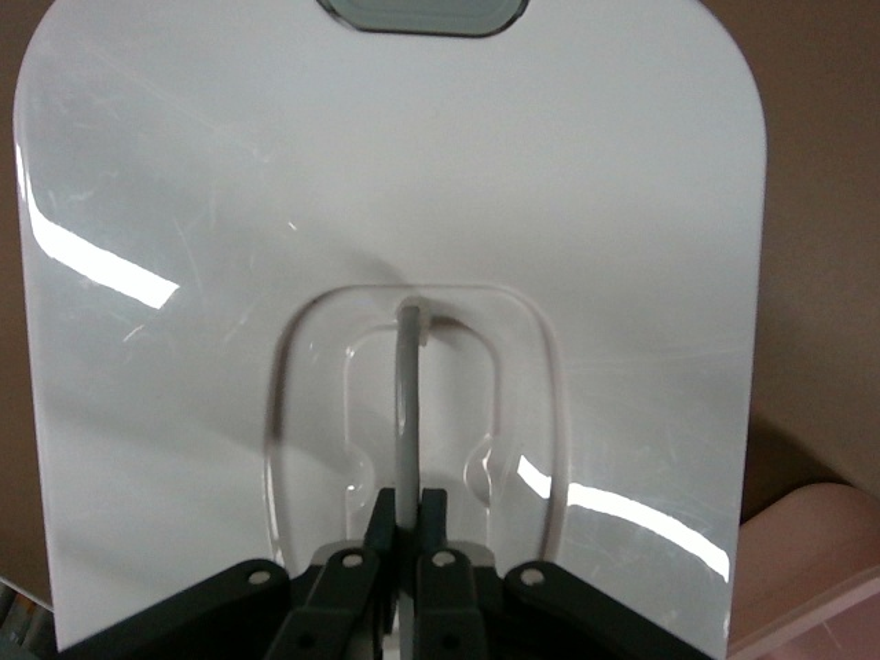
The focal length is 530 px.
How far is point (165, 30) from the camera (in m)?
0.156
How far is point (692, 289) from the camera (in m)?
0.178
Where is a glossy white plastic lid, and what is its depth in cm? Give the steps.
Pixel: (249, 175)
Edges: (29, 328), (752, 328)
Size in pixels = 752 - 29 = 723 px
Physical size ≈ 23.5 cm
Distance = focal length * physical size / size in pixels = 530 * 23.5 / 723 = 17.2 cm
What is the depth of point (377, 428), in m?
0.180
